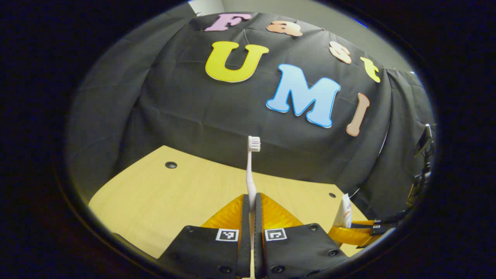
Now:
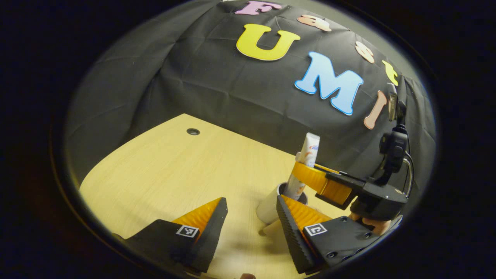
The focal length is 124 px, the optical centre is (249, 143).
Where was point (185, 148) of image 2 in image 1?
[163, 181]
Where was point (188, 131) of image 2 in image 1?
[166, 164]
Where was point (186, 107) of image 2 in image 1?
[165, 138]
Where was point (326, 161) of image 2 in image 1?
[313, 176]
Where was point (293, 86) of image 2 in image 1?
[265, 107]
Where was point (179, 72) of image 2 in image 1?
[156, 102]
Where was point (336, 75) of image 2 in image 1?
[309, 86]
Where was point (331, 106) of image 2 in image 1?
[307, 122]
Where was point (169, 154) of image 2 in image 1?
[150, 188]
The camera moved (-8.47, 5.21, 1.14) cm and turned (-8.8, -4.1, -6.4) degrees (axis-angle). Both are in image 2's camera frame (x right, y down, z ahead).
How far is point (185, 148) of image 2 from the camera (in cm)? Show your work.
In image 1: (163, 181)
Lens distortion: too large to triangulate
Depth ≈ 41.4 cm
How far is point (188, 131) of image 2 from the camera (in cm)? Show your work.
In image 1: (166, 164)
Lens distortion: too large to triangulate
Depth ≈ 53.2 cm
